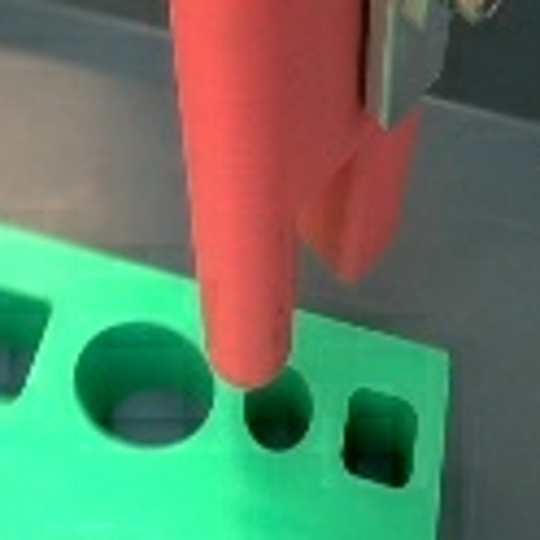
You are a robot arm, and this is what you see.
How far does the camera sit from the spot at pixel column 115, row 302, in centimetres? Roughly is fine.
Looks like 29 cm.

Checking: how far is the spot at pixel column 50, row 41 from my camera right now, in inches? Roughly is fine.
Roughly 16 in.

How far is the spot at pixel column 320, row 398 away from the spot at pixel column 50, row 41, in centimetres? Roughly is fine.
Around 26 cm.

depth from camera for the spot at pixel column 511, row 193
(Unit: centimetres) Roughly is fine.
Roughly 37 cm from the viewpoint.

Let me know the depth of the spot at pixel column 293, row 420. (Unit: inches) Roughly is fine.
The camera is 12 in from the spot at pixel column 293, row 420.

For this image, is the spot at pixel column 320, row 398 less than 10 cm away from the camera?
No.

